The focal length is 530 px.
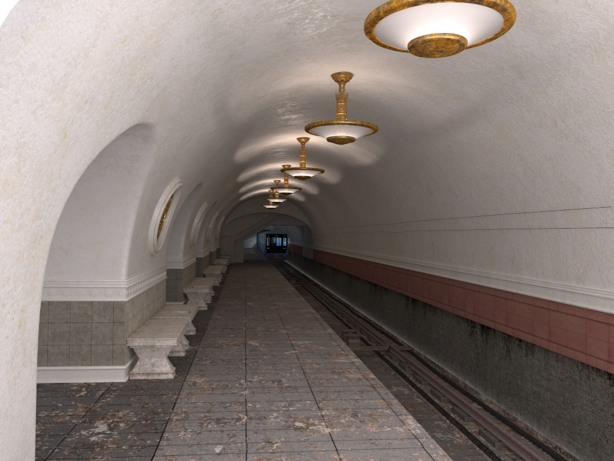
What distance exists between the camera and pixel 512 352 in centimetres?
847

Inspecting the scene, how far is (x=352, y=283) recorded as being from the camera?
68.6 ft

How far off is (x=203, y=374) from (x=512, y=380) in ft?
16.1

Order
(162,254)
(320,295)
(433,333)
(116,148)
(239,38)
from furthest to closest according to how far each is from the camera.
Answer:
1. (320,295)
2. (433,333)
3. (162,254)
4. (116,148)
5. (239,38)

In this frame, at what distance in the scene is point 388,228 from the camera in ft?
49.0

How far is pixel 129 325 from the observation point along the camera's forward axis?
21.9 feet

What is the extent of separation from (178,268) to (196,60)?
27.2 feet

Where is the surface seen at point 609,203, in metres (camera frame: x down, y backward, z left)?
(-0.30, -5.83, -3.32)

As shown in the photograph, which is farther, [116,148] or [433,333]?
[433,333]

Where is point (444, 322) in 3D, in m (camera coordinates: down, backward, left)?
(1.96, -11.33, -2.93)

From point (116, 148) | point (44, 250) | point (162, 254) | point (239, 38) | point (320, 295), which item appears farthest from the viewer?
point (320, 295)

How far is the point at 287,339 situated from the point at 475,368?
11.7ft

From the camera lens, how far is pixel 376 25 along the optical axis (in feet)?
11.8

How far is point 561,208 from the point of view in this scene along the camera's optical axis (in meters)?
6.73

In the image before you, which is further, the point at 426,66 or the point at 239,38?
the point at 426,66

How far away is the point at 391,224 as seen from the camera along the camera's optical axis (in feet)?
47.7

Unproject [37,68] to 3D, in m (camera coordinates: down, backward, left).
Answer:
(-0.81, -2.65, 1.34)

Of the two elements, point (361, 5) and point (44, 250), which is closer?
point (44, 250)

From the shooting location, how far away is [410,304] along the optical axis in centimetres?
1367

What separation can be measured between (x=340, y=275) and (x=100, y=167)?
18312 mm

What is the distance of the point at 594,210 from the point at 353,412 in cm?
358

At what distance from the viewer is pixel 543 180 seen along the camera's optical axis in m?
6.84

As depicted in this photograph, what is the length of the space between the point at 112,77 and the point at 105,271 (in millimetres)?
3454
